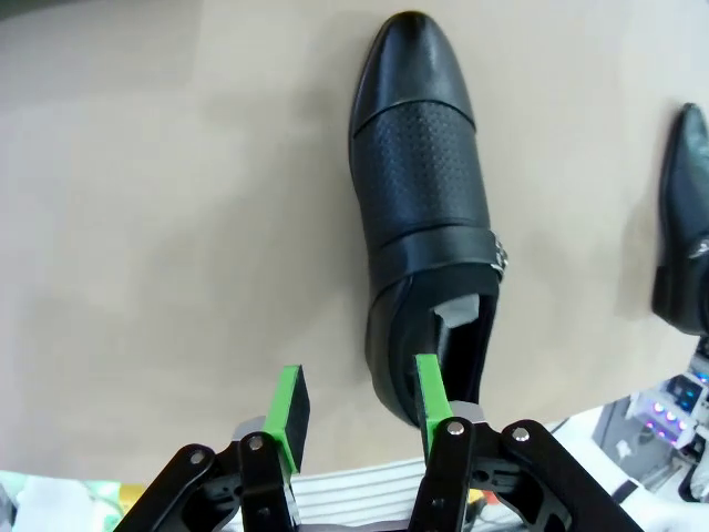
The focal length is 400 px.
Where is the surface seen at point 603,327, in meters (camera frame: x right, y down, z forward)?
(0.278, 0.061, 0.393)

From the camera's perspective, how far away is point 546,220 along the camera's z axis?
32.5cm

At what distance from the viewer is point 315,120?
0.249 meters

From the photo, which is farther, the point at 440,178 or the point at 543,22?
the point at 543,22

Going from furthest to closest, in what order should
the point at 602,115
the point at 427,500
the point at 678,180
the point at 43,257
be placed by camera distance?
the point at 678,180, the point at 602,115, the point at 43,257, the point at 427,500

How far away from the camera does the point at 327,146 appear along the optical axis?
0.843 feet

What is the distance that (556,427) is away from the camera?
0.597m

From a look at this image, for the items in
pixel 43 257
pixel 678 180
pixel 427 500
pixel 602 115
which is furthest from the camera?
pixel 678 180

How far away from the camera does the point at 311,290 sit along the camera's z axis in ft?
0.935

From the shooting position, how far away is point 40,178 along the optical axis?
0.205 meters

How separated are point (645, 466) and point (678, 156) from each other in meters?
3.410

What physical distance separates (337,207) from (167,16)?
6.95 inches

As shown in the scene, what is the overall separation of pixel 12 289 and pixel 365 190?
0.267 metres

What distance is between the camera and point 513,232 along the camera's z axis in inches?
12.52

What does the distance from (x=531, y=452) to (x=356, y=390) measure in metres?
0.241

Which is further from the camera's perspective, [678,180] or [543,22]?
[678,180]

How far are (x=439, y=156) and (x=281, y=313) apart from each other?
152 mm

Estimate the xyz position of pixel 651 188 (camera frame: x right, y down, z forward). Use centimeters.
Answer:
(32.9, -9.4, 35.8)

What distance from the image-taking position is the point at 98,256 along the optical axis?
0.234 meters

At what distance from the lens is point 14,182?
0.652 ft

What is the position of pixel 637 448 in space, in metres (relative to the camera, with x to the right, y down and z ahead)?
(2.070, 1.292, 2.254)

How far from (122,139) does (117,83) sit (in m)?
0.037
